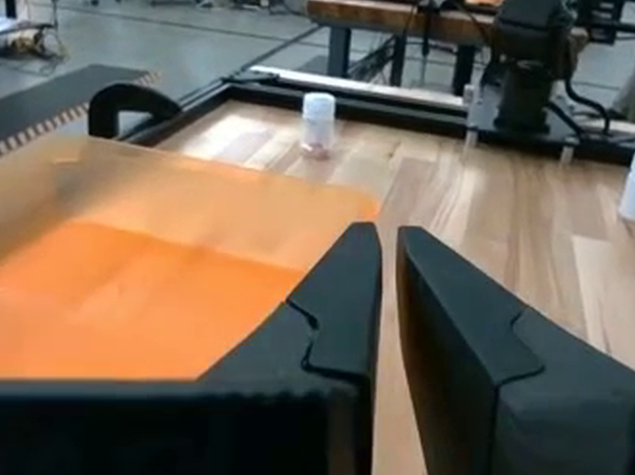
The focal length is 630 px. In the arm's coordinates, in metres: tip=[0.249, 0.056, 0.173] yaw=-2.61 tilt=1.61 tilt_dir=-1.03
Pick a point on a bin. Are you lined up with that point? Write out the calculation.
Bin: pixel (82, 271)
Where the gripper would land, going straight down: below the image
Error right in the image ≈ -0.173 m
Error up in the image ≈ 0.280 m
Image right, in the arm's axes = (cos(yaw), sin(yaw)) = (cos(-2.61), sin(-2.61)) = (-0.862, -0.507)
Image up, in the arm's axes = (-sin(yaw), cos(yaw)) = (0.507, -0.862)
Move = error right · image right + error up · image up = -0.173 · (-0.862, -0.507) + 0.280 · (0.507, -0.862) = (0.291, -0.154) m
Target = tip + move = (0.249, 0.056) + (0.291, -0.154) = (0.540, -0.098) m
Length of the move = √(0.291² + (-0.154)²) = 0.329 m
Lined up (within 0.02 m)? 0.329 ≥ 0.02, so no
